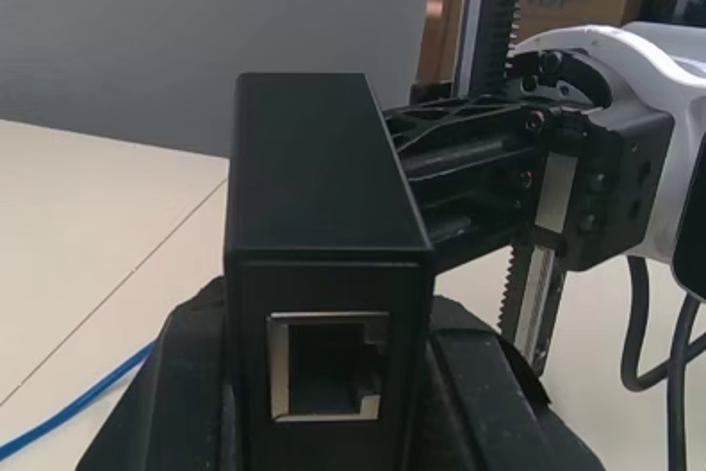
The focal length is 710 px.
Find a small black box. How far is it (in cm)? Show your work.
Position in the image: (327, 241)
Edge pixels: (229, 338), (423, 338)
Span in pixels = 423 - 229 = 194 px
Physical span ≈ 2.0 cm
Depth = focal length * physical span / span in pixels = 710 * 2.0 / 194 = 7.3 cm
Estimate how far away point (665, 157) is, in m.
0.169
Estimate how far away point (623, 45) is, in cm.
17.8
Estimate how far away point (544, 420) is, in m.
0.066
